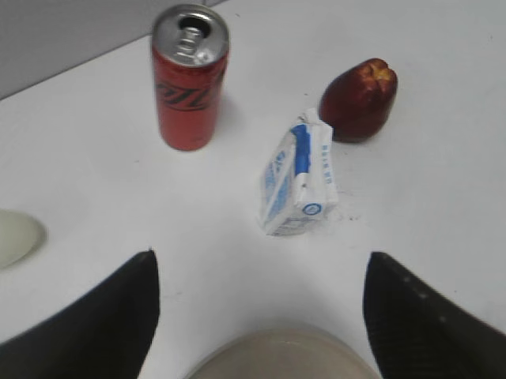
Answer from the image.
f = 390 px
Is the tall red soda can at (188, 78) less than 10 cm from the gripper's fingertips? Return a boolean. false
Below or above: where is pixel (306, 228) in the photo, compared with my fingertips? above
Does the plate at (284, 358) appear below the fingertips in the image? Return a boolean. true
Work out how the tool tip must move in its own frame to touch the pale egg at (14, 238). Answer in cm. left by 20.5 cm; down by 8.9 cm; forward by 18.7 cm
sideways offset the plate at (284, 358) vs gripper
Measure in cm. right by 2.0 cm
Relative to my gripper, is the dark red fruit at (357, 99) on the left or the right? right
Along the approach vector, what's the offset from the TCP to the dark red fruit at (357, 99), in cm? 27.8 cm
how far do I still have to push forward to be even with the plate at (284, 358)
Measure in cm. 14.4 cm
